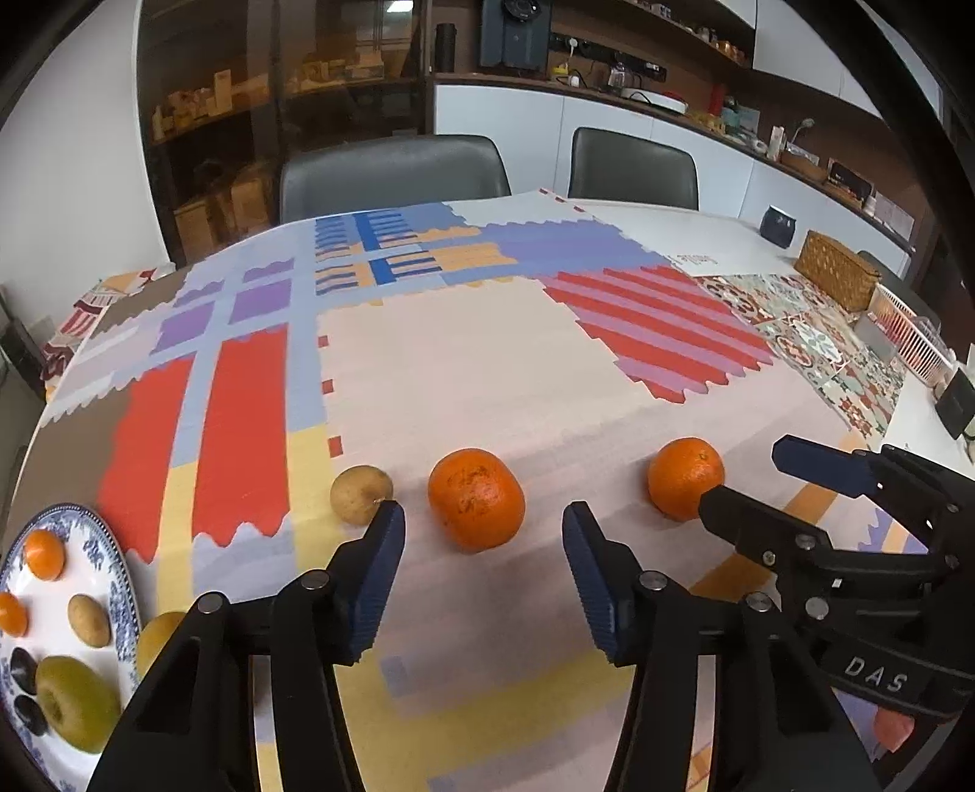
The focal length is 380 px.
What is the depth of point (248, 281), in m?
0.316
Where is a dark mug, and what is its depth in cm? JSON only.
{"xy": [777, 226], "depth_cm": 58.2}
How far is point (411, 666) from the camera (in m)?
0.116
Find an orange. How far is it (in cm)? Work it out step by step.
Position in the image: (475, 496)
Endpoints: (450, 453), (503, 542)
Span in pixels = sqrt((503 - 450)^2 + (542 - 453)^2) = 104 px
True span ≈ 3.9 cm
Distance from the camera = focal length * true span / span in pixels = 380 * 3.9 / 104 = 14.2 cm
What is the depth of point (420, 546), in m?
0.151
